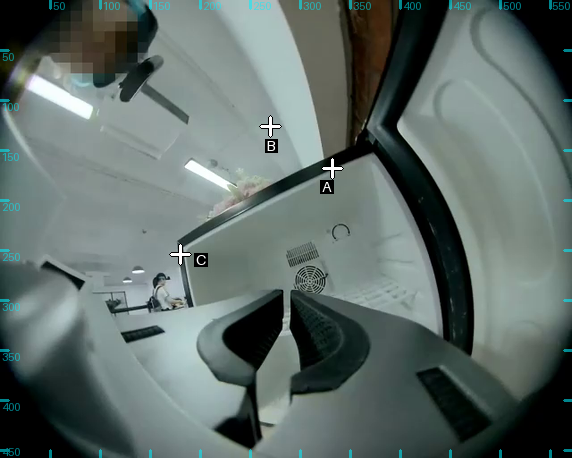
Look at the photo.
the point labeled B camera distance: 175 centimeters
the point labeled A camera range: 16 centimeters
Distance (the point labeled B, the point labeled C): 217 centimeters
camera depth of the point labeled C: 23 centimeters
